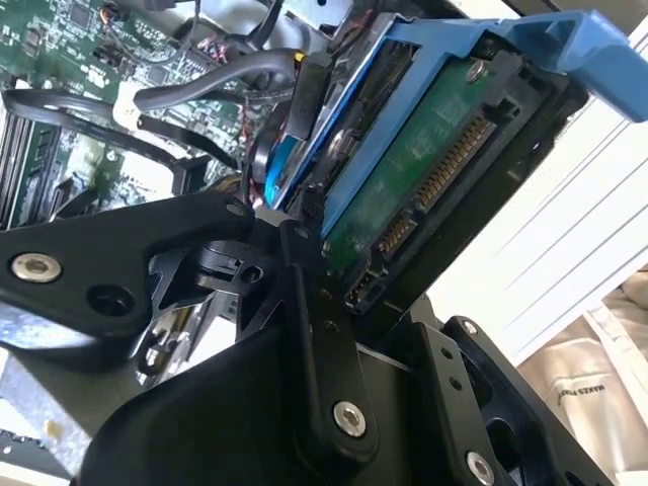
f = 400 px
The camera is 12.8 inches above the tabletop.
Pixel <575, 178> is 0.0 inches above the tabletop.
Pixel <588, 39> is 9.5 inches above the tabletop.
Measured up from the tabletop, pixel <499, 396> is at 10.2 inches.
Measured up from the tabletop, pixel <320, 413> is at 11.2 inches.
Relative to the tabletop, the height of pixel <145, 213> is 9.7 inches.
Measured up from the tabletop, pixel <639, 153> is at 0.0 inches.
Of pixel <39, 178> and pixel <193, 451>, pixel <39, 178> is lower.
